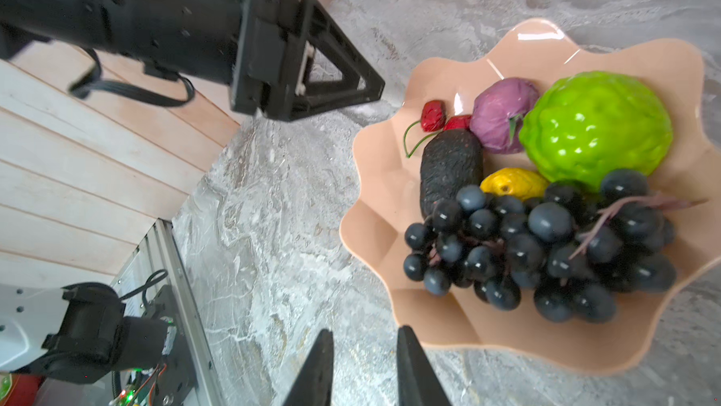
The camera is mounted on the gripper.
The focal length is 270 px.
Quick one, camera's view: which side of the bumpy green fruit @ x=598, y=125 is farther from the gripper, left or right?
right
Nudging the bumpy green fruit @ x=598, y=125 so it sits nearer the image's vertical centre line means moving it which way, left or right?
left
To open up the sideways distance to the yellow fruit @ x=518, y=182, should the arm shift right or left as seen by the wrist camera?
left
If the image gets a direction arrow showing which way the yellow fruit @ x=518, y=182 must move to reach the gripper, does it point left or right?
left
